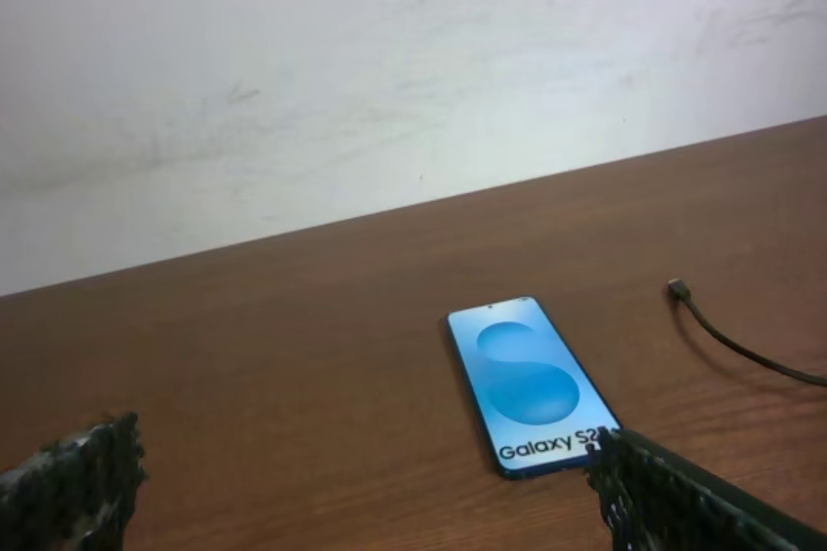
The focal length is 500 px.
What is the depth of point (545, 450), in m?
0.281
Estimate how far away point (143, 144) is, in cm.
56.0
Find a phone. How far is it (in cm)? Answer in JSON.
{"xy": [544, 407], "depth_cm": 30.7}
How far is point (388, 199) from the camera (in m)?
0.628
